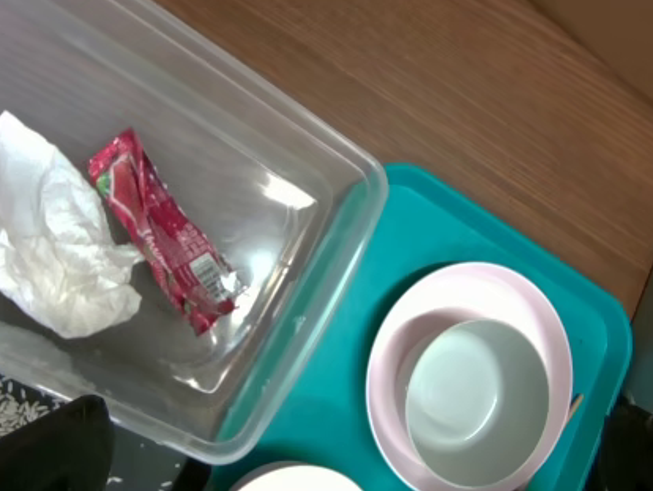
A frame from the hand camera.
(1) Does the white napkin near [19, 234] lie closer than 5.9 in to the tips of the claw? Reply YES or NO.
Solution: NO
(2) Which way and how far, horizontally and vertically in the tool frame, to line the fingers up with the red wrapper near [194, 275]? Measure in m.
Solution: Move 0.109 m to the left and 0.096 m down.
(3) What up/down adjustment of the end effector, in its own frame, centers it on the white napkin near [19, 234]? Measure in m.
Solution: The gripper should go 0.049 m down.
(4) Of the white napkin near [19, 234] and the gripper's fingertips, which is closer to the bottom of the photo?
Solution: The gripper's fingertips are nearer the bottom of the photo than the white napkin near [19, 234].
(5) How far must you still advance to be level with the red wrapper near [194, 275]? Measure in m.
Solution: Close to 0.223 m.
